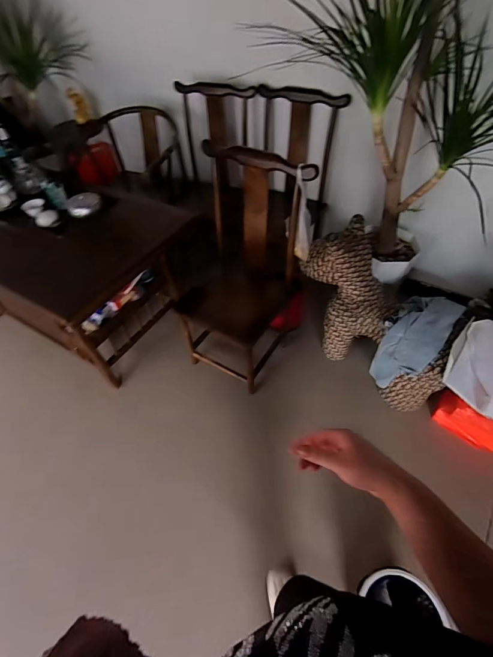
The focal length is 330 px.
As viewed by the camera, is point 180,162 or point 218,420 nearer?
point 218,420

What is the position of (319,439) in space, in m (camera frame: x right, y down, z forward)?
(0.107, 0.163, 0.491)

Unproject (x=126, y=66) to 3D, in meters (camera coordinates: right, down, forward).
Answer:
(-0.783, -1.707, 2.177)

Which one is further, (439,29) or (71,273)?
(71,273)

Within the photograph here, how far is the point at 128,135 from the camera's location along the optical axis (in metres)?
2.18

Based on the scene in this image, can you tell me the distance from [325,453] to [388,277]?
55.60 inches

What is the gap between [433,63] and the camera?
111.9cm

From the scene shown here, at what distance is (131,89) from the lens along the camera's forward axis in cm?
227.7

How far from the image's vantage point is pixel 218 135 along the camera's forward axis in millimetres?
1927

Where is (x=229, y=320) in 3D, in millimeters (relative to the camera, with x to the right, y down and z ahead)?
(-89, -42, 1733)

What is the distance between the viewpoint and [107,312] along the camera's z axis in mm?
1610

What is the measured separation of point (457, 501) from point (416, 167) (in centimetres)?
152.9

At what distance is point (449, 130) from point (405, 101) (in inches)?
7.68

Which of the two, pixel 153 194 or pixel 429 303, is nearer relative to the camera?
pixel 429 303

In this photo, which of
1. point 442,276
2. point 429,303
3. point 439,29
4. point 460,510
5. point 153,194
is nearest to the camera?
point 439,29

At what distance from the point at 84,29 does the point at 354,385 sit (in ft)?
8.74

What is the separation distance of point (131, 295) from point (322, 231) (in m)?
1.18

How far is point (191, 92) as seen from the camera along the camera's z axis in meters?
1.84

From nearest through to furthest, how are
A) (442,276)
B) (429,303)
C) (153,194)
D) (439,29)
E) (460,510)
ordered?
(439,29), (429,303), (460,510), (442,276), (153,194)

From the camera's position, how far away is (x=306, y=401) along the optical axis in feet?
5.88

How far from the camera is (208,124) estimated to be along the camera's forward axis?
1.92 metres

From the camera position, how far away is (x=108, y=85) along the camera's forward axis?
7.403 ft

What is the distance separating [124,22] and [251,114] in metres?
1.03
